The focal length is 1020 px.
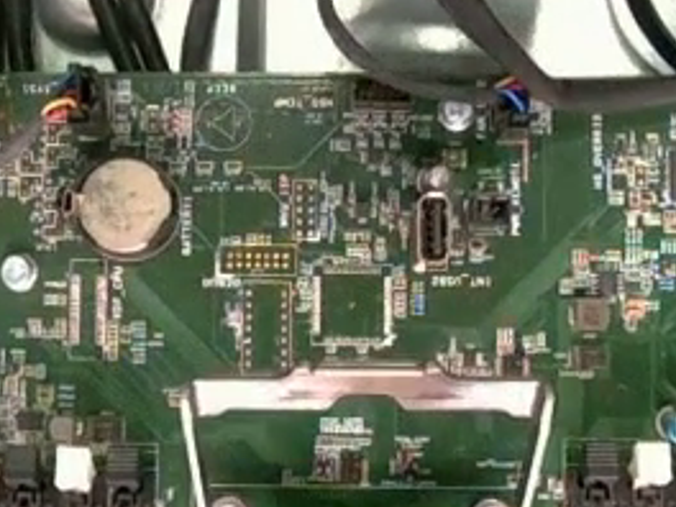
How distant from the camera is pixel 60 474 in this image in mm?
198

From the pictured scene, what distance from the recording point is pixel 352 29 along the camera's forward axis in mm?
238

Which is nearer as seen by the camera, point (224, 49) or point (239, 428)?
point (239, 428)

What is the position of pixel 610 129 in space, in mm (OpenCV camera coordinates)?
(59, -27, 222)

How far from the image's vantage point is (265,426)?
0.216 m

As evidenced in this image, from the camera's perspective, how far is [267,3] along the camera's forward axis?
240mm

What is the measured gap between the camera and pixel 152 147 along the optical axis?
0.223 meters

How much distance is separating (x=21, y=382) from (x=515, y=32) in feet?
0.450

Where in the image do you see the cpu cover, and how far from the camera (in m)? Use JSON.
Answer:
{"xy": [370, 387], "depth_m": 0.210}

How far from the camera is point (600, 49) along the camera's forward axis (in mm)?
237

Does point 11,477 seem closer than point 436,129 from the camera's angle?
Yes

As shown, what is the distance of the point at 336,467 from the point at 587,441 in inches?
2.09

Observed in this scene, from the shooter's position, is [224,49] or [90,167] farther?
[224,49]

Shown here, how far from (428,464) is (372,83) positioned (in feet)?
0.271

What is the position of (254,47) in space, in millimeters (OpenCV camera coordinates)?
(-20, -48, 239)

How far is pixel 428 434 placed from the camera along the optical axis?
0.216 meters

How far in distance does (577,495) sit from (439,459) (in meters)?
0.030

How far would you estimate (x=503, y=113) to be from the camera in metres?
0.209
